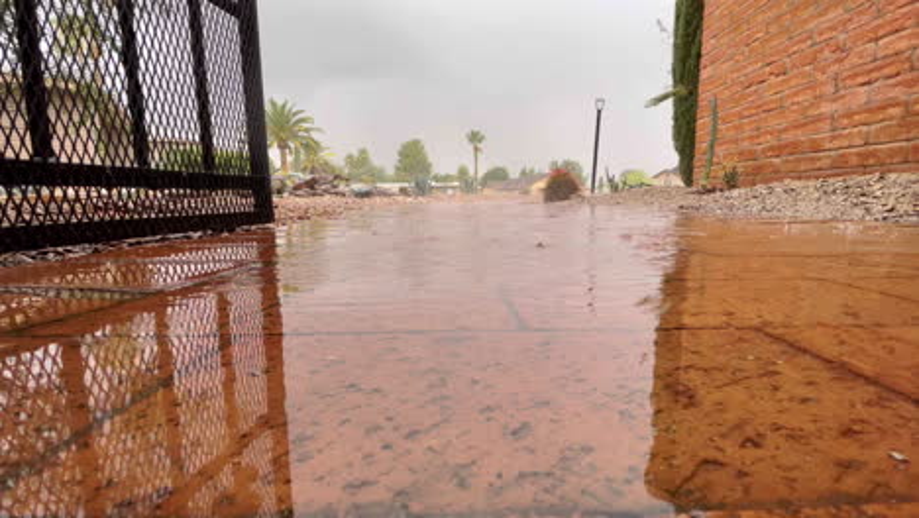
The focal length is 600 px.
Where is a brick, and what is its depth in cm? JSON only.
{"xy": [872, 155], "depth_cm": 230.7}
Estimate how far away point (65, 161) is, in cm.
142.9
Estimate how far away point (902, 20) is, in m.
2.177
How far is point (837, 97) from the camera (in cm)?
246.2
